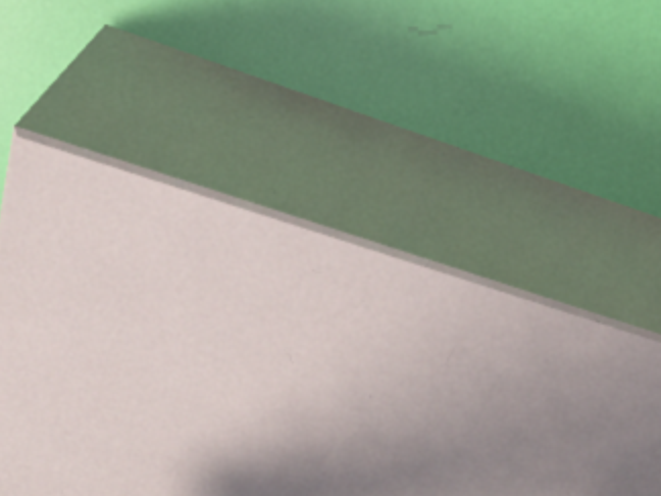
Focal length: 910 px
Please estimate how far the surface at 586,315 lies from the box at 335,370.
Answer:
3.5 cm.
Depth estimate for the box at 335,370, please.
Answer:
12.6 cm.
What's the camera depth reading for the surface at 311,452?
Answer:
13.3 cm.
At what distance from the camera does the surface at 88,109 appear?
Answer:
12.1 cm.
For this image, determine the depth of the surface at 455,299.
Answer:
11.9 cm.
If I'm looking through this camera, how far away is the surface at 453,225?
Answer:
12.9 cm.
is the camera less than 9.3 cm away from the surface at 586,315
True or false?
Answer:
False.
